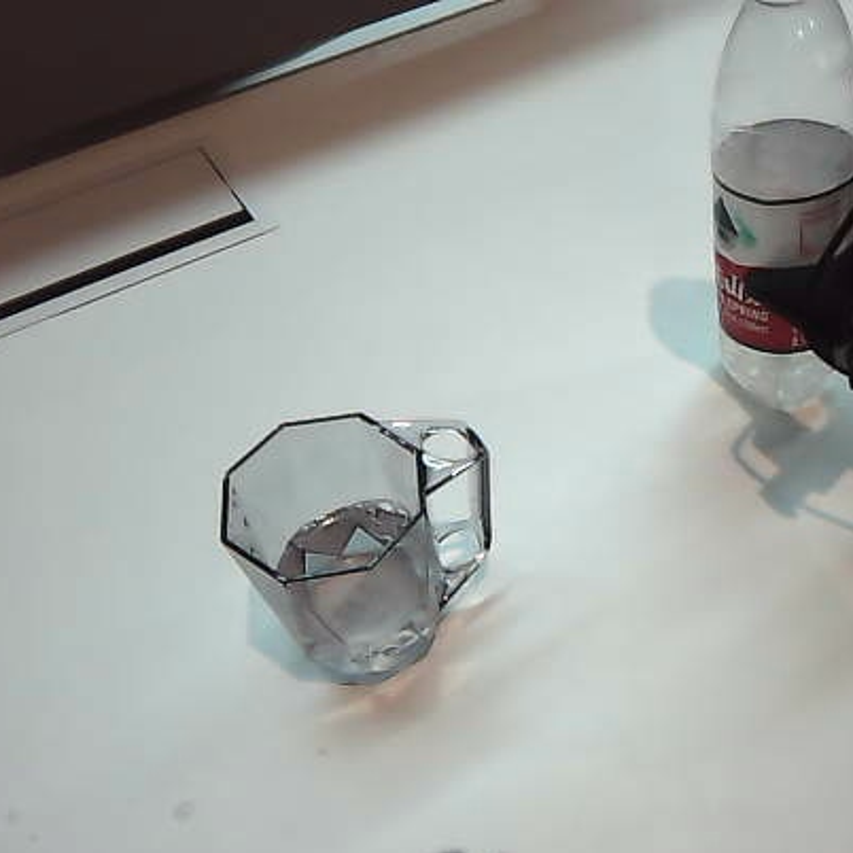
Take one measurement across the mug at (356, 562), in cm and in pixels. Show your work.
True span ≈ 12.3 cm
Opposite edges: (356, 414), (356, 682)
Span in pixels = 682 − 414 = 268 px
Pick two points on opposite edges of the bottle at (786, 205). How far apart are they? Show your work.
True span ≈ 6.1 cm
Opposite edges: (714, 205), (851, 205)
Span in pixels = 851 − 714 = 137 px
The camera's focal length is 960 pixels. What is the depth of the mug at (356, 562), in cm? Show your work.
Depth = focal length × true span ÷ span in pixels = 960 × 12.3 ÷ 268 = 44.1 cm
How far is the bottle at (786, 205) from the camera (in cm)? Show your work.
Depth = focal length × true span ÷ span in pixels = 960 × 6.1 ÷ 137 = 42.7 cm
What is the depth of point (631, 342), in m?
0.563
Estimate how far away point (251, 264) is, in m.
0.609
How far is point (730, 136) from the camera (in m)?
0.414
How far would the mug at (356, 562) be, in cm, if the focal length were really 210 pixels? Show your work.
Depth = focal length × true span ÷ span in pixels = 210 × 12.3 ÷ 268 = 9.6 cm
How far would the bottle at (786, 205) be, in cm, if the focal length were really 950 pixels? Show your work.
Depth = focal length × true span ÷ span in pixels = 950 × 6.1 ÷ 137 = 42.3 cm
